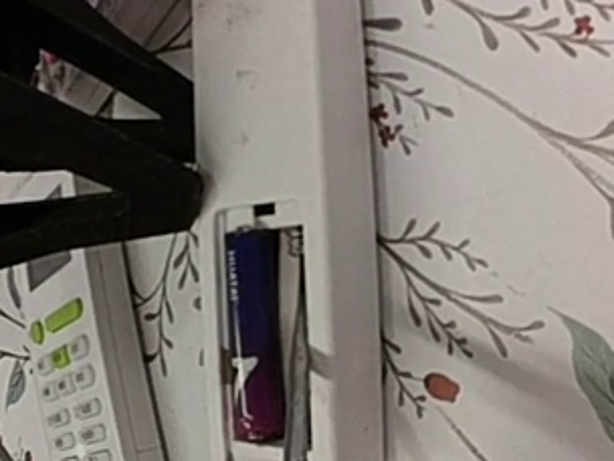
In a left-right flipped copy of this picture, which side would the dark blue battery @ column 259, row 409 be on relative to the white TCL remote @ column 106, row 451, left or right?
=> left
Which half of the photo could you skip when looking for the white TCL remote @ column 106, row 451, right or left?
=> right
